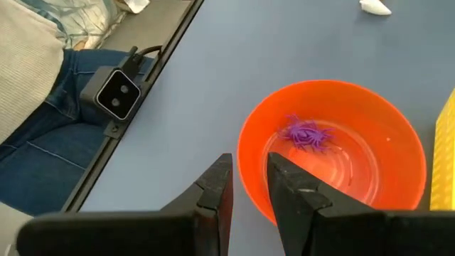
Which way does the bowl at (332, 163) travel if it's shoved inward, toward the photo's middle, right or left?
left

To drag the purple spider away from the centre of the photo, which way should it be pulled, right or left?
right

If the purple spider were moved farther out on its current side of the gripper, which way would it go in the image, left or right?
right

